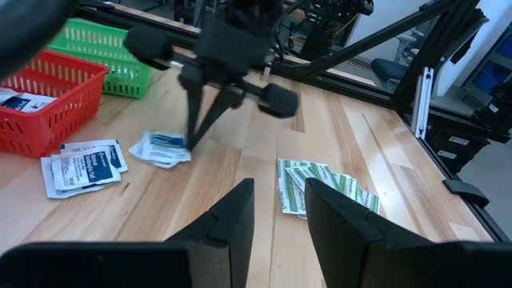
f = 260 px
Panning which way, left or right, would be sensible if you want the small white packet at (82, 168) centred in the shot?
Left.

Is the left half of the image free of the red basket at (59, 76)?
No.

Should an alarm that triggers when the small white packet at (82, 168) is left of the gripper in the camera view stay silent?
No.

